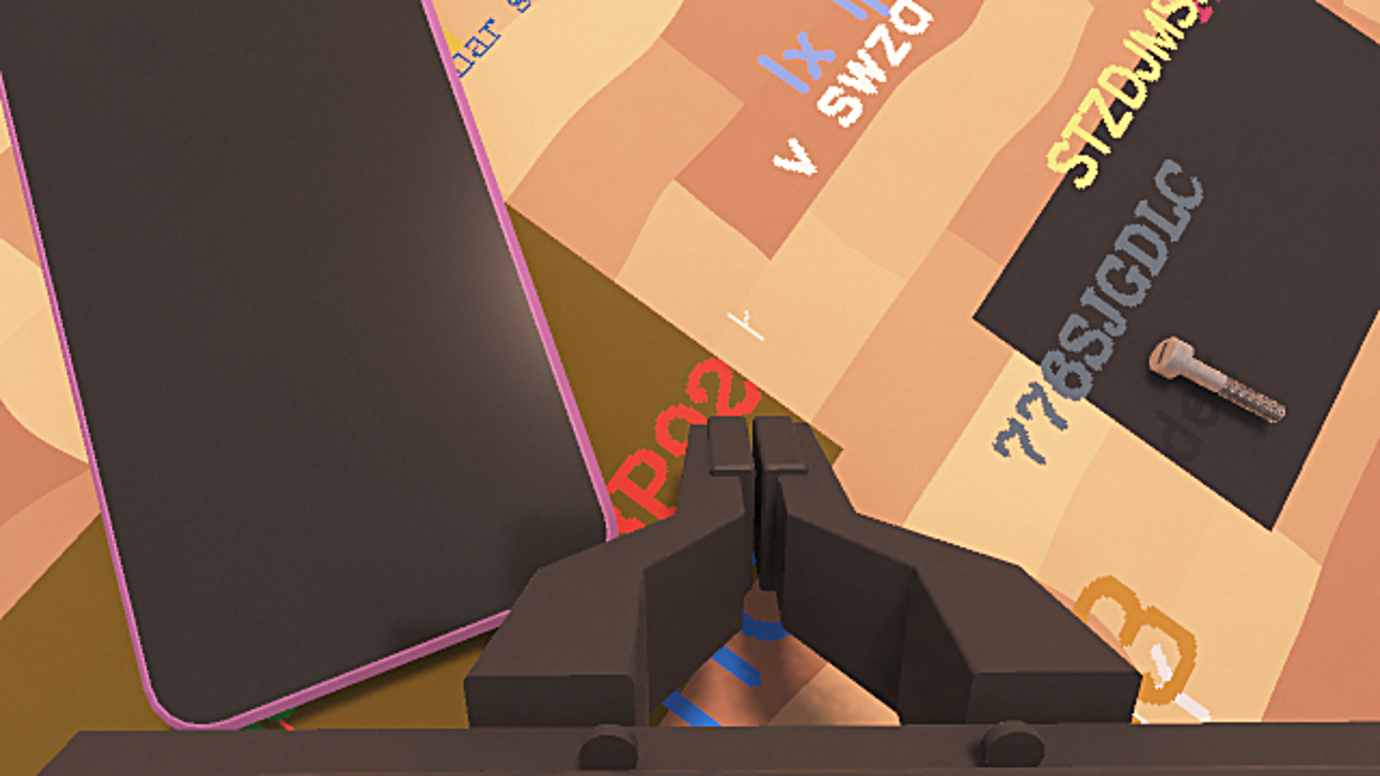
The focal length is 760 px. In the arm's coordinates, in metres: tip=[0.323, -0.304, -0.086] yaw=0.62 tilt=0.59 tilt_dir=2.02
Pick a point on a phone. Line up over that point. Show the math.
Phone: at (292, 339)
Spot straight below the gripper: (736, 479)
Offset right in the image ≈ -0.078 m
Offset up in the image ≈ 0.023 m
Image right, in the arm's axes = (cos(yaw), sin(yaw)) = (cos(0.62), sin(0.62)) = (0.814, 0.581)
Image up, in the arm's axes = (-sin(yaw), cos(yaw)) = (-0.581, 0.814)
Move = offset right * image right + offset up * image up = -0.078 * (0.814, 0.581) + 0.023 * (-0.581, 0.814) = (-0.077, -0.027) m
New position = tip + move = (0.323, -0.304) + (-0.077, -0.027) = (0.246, -0.331) m
Distance to move = sqrt((-0.077)^2 + (-0.027)^2) = 0.082 m
Lined up to begin with (within 0.02 m)? 0.082 >= 0.02, so no
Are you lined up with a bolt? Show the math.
Bolt: at (1208, 378)
Spot straight below the gripper: (736, 479)
Offset right in the image ≈ 0.095 m
Offset up in the image ≈ 0.019 m
Image right, in the arm's axes = (cos(yaw), sin(yaw)) = (cos(0.62), sin(0.62)) = (0.814, 0.581)
Image up, in the arm's axes = (-sin(yaw), cos(yaw)) = (-0.581, 0.814)
Move = offset right * image right + offset up * image up = 0.095 * (0.814, 0.581) + 0.019 * (-0.581, 0.814) = (0.066, 0.071) m
New position = tip + move = (0.323, -0.304) + (0.066, 0.071) = (0.389, -0.233) m
Distance to move = sqrt(0.066^2 + 0.071^2) = 0.097 m
Lined up (within 0.02 m)? 0.097 >= 0.02, so no
